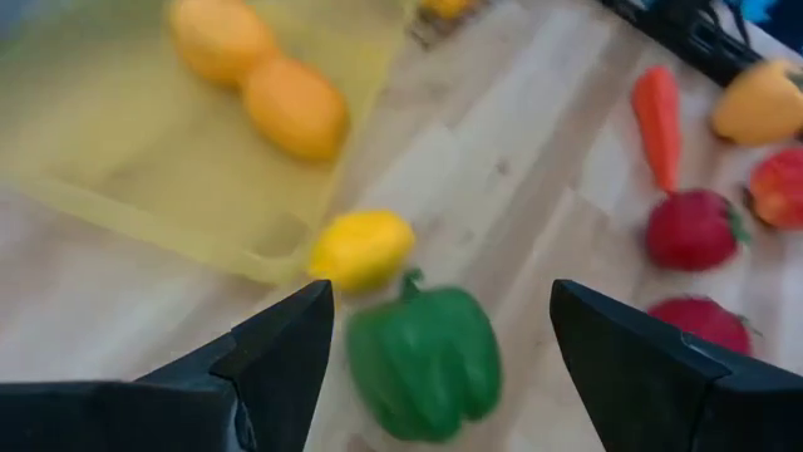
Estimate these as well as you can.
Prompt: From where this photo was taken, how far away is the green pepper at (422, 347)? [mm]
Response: 195

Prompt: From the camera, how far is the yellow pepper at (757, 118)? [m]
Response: 0.408

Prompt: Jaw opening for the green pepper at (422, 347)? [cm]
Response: 8.1

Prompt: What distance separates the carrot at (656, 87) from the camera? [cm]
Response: 40.7

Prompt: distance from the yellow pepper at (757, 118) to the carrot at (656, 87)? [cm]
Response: 10.8

